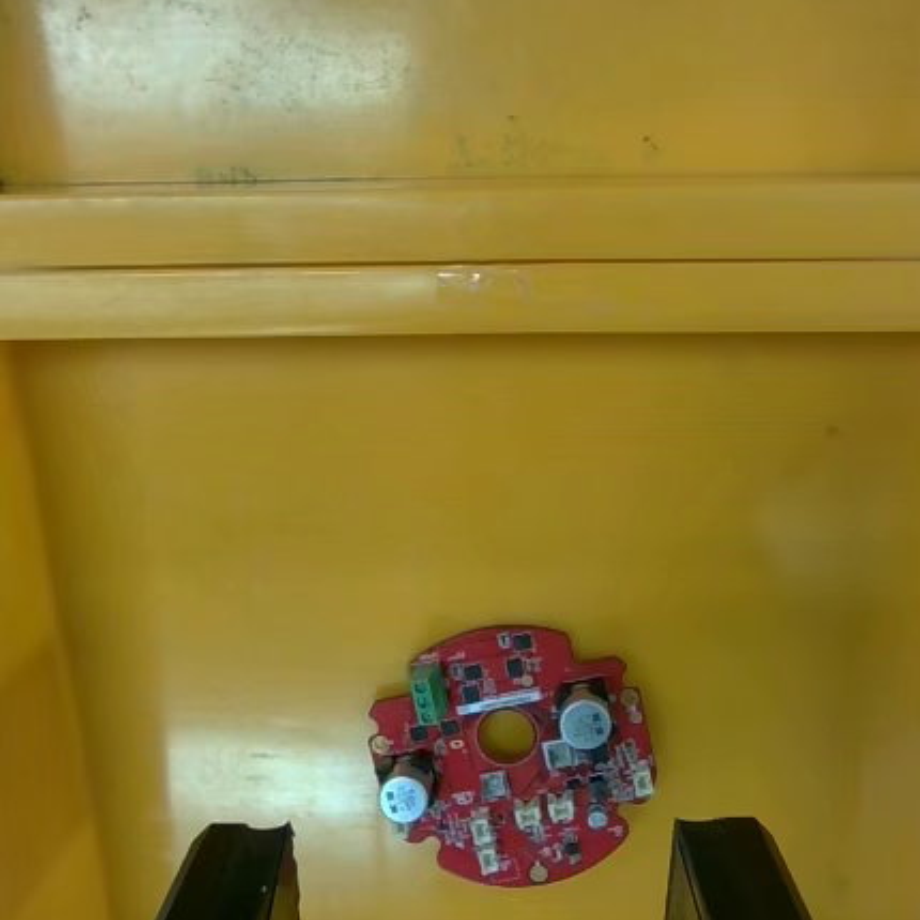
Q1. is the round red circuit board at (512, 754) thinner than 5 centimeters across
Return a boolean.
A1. false

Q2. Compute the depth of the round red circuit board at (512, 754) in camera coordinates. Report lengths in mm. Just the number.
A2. 281

